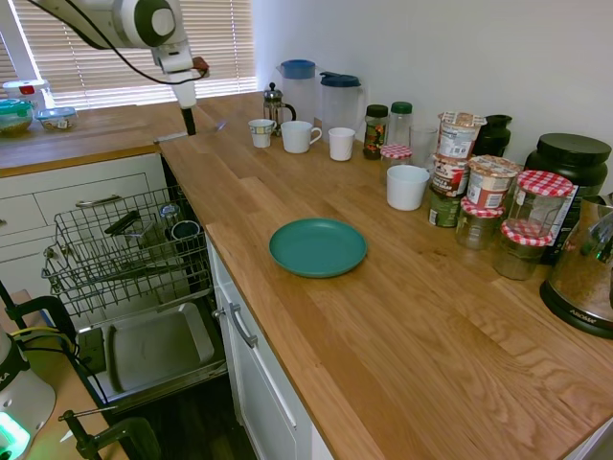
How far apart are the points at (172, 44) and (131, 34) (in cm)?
11.2
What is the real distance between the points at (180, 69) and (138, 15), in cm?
12.9
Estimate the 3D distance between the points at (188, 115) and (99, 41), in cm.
23.9
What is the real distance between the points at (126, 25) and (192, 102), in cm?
18.7
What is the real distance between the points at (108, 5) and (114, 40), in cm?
5.9
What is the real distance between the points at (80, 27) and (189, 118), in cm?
28.2
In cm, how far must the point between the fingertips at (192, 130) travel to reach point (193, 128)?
1.3
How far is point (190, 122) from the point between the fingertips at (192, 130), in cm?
3.1
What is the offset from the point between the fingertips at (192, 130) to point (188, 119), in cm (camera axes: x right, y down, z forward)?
0.1, -2.0, -3.5
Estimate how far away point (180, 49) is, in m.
0.806
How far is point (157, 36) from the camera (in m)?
0.715
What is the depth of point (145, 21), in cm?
68.6
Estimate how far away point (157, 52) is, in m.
0.795
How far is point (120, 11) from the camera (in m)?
0.679
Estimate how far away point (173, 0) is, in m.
0.761
